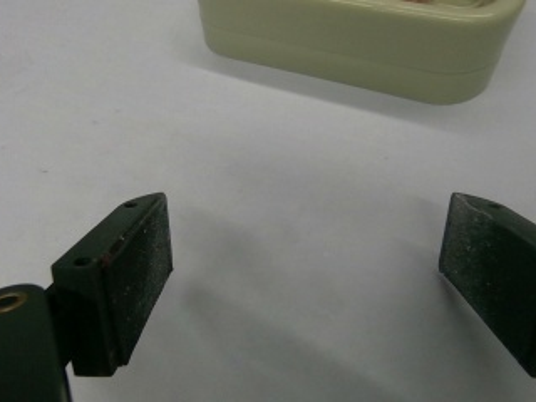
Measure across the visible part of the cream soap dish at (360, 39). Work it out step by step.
Real size ≈ 10.9 cm
Edges: (215, 52), (499, 52)
Apparent size = 499 - 215 = 284 px
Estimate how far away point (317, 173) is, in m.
0.12
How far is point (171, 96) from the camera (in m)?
0.15
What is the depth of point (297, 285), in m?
0.11
